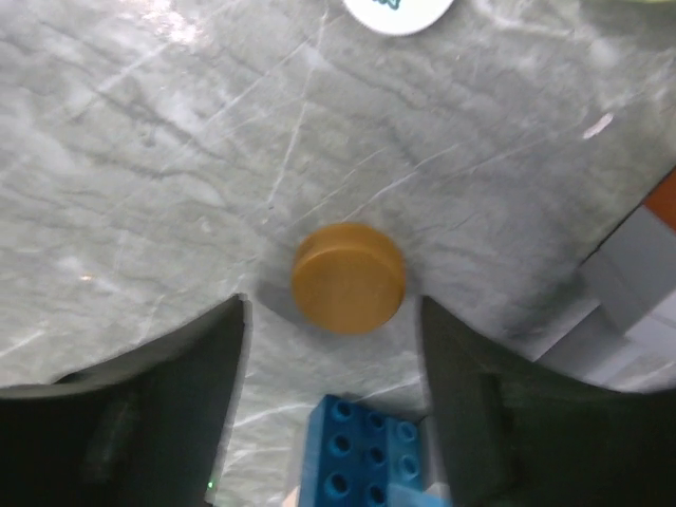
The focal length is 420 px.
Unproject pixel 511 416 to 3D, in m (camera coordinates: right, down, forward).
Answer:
(0.025, 0.025, 0.063)

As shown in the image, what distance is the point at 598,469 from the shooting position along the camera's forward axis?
4.7 centimetres

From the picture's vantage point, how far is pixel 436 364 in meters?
0.117

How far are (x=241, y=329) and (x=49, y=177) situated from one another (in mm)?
80

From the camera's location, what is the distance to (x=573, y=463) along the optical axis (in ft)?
0.172

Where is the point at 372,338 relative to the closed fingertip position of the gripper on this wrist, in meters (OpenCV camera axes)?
(0.016, 0.017, 0.019)

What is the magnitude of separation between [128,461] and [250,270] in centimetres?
8.6

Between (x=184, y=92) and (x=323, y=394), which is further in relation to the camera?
(x=323, y=394)

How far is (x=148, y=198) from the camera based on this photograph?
0.138 metres

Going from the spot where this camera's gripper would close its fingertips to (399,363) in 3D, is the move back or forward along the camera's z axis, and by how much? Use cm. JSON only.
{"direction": "forward", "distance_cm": 2.6}

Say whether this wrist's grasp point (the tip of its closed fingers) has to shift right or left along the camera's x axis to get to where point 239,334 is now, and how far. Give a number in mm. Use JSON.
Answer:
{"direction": "left", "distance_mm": 30}

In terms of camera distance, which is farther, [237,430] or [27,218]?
[237,430]

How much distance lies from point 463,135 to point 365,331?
0.074 meters

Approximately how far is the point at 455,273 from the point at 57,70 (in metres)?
0.138

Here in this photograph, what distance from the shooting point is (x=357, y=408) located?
0.186 metres

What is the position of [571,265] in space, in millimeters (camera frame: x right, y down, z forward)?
(79, 5, 144)

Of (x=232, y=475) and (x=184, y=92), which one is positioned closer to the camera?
(x=184, y=92)

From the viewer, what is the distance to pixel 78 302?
165 mm

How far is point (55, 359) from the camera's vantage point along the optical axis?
185 millimetres

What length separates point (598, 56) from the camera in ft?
0.355

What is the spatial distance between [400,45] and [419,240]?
6.1cm

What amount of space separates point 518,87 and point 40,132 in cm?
14.2

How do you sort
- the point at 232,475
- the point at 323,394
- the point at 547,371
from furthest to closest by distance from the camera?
the point at 232,475, the point at 323,394, the point at 547,371

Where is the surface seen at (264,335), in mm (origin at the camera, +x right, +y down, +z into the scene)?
(-33, 34, 170)

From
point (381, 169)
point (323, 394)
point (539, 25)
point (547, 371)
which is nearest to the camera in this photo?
point (547, 371)

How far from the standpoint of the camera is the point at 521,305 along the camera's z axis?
0.155 meters

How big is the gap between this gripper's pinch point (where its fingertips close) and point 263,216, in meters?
0.039
